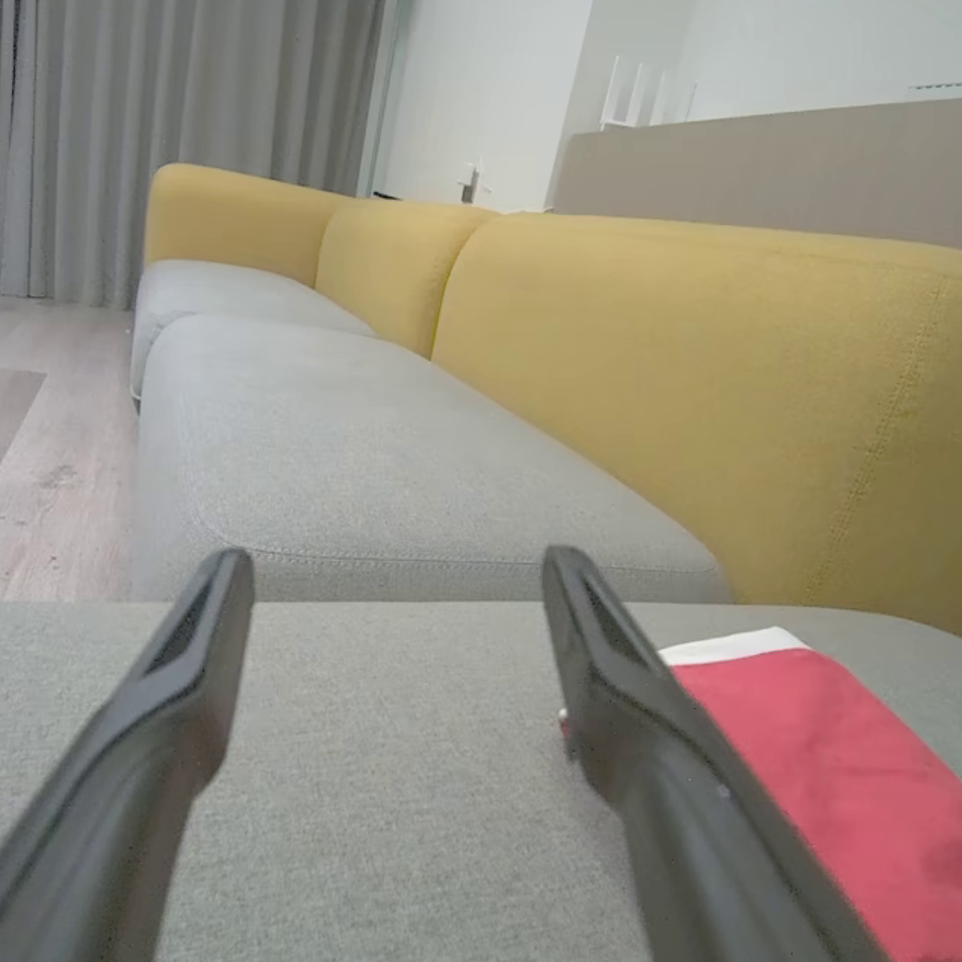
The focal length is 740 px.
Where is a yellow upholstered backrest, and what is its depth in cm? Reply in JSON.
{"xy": [825, 386], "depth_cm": 72.9}
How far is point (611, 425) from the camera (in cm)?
103.2
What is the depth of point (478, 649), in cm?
40.4
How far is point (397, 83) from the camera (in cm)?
296.4
